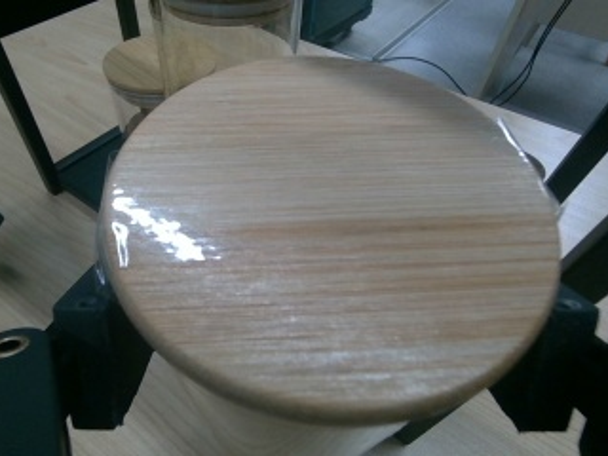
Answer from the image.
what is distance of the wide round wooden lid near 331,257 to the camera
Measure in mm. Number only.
61
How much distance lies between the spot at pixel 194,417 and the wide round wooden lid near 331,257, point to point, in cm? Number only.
21.2
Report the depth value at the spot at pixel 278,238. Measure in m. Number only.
0.061
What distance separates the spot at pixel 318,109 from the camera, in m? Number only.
0.078
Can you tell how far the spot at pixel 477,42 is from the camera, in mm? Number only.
2285
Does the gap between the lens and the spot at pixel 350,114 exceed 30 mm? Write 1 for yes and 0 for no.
1
